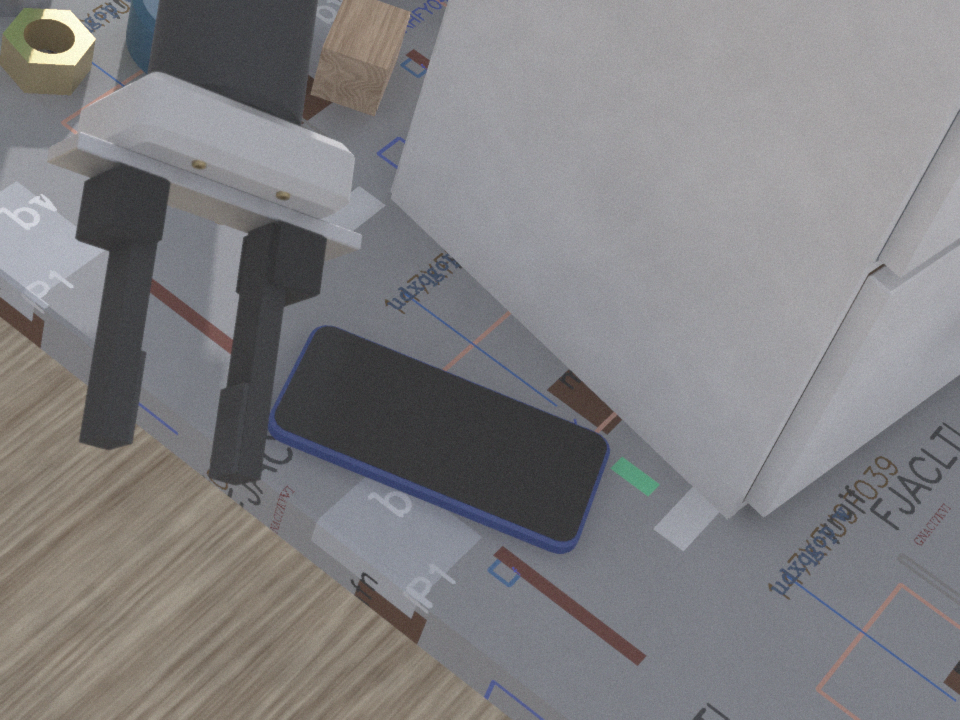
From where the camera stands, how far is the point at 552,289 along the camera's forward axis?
104.5 centimetres

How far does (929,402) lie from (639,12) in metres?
0.286

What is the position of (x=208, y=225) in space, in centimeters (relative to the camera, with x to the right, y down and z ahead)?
(-12.8, -6.3, 106.4)

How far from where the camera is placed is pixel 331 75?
1126 mm

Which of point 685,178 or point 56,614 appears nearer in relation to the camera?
point 685,178

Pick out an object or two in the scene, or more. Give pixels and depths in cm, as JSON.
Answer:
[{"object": "phone", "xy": [440, 438], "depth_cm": 100.5}]

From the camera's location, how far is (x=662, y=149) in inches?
37.49

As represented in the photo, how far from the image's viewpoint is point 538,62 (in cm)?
98.5

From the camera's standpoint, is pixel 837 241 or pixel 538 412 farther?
pixel 538 412

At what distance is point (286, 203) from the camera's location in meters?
0.780

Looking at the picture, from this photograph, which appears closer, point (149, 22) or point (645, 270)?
point (645, 270)

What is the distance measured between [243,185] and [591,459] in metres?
0.301

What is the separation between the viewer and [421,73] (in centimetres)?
116.8

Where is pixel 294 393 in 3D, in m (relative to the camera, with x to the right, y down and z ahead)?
(-0.082, 0.015, 1.001)

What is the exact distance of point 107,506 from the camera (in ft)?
5.771

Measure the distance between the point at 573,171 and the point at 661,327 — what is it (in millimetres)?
79

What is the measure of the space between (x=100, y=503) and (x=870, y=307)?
0.966 m

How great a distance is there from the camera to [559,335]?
105.6 cm
